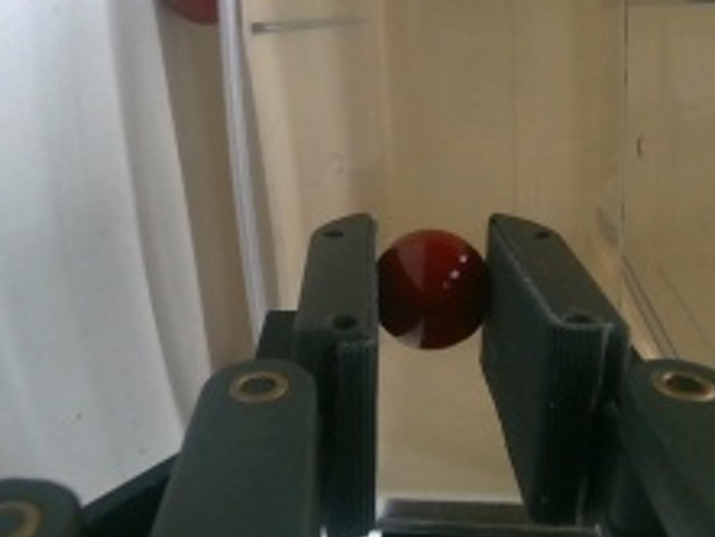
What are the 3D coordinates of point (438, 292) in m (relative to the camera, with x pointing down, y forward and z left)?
(0.003, 0.097, -0.011)

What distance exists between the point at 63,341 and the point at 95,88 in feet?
0.135

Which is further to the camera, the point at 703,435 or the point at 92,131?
the point at 92,131

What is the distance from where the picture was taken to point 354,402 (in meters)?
0.076

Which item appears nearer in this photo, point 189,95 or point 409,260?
point 409,260

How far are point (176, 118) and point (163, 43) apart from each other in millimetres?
15

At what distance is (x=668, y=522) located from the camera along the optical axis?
0.202ft

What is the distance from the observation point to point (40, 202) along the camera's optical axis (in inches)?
3.94

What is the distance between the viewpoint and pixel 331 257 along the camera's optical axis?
0.096 meters

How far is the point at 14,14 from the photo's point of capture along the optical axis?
0.305ft

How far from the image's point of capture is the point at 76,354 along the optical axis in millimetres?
110

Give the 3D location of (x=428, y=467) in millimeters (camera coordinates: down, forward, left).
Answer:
(42, 152, -15)

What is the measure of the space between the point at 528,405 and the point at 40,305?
6.9cm

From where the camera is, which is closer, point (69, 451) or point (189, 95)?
point (69, 451)

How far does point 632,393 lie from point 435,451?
93 millimetres

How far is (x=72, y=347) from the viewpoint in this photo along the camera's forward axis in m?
0.109

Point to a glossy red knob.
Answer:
(431, 289)

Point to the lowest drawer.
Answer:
[448, 166]

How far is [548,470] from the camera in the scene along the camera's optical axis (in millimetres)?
81
